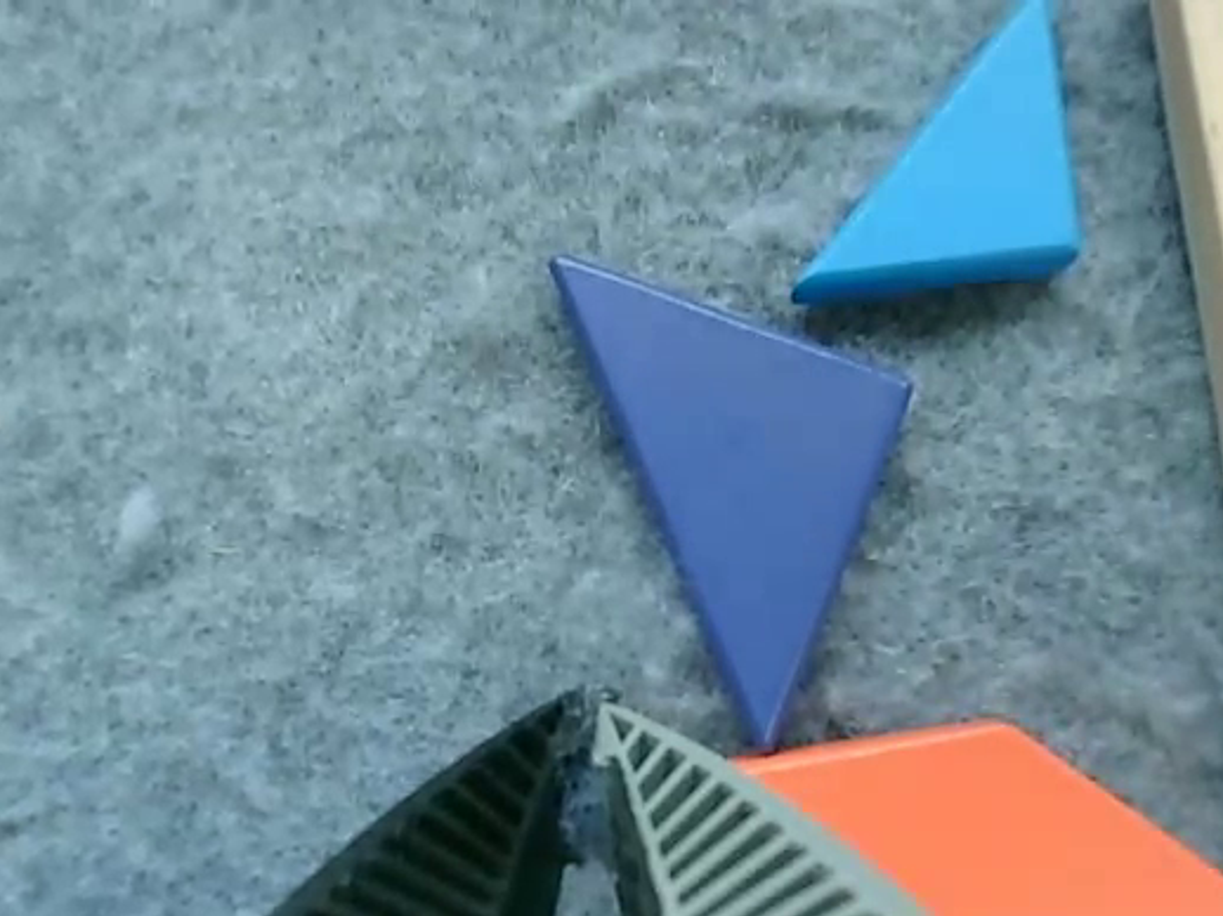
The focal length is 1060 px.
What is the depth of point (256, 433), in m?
0.14
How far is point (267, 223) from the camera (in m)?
0.14
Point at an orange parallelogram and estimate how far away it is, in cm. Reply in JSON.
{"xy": [1089, 910], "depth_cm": 11.9}
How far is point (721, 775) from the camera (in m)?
0.11
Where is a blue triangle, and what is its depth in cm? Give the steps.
Location: (973, 206)
Opposite edges: (912, 144), (1065, 266)
Apparent span = sqrt((1065 - 912)^2 + (266 - 144)^2) = 196 px
Real span ≈ 2.3 cm
Distance from the camera = focal length * real span / apparent span = 1060 * 2.3 / 196 = 12.4 cm
